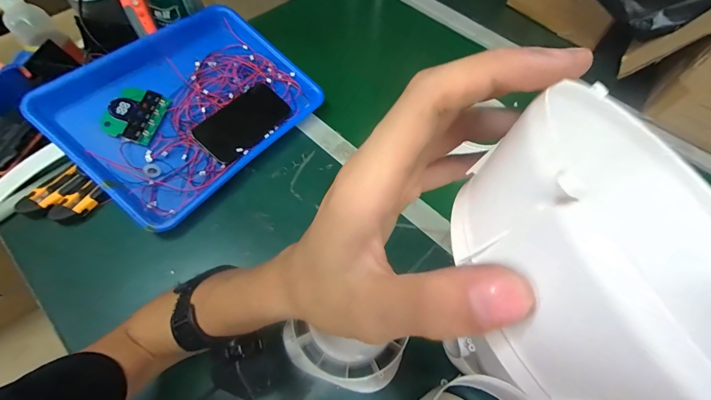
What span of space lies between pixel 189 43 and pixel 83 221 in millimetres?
317

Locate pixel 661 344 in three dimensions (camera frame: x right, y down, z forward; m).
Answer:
(0.059, 0.028, 0.061)

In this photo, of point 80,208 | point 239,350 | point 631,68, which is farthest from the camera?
point 631,68

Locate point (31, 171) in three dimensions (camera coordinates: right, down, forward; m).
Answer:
(-0.437, -0.039, 0.433)

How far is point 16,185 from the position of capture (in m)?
0.427

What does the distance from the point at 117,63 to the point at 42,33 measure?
173 mm

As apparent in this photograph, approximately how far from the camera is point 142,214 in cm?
42.5

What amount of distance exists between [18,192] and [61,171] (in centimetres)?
5.4

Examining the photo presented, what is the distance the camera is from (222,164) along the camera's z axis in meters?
0.473

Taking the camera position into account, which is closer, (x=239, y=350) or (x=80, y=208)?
(x=239, y=350)

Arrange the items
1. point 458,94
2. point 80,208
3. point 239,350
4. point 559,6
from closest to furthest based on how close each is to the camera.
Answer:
1. point 458,94
2. point 239,350
3. point 80,208
4. point 559,6

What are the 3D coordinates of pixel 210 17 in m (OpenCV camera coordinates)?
(-0.244, -0.307, 0.540)

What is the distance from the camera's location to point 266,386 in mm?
235

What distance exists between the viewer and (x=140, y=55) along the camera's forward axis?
1.585 feet

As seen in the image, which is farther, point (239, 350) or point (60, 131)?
point (60, 131)

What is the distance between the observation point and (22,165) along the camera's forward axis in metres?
0.434

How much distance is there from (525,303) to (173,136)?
1.656 feet

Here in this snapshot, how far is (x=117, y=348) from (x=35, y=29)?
54.7 centimetres

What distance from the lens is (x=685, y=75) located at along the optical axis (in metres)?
0.509

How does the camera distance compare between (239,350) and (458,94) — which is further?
(239,350)

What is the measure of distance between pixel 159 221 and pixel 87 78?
0.759 ft

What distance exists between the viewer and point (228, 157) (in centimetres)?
47.3

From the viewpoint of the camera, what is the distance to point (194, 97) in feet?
1.607
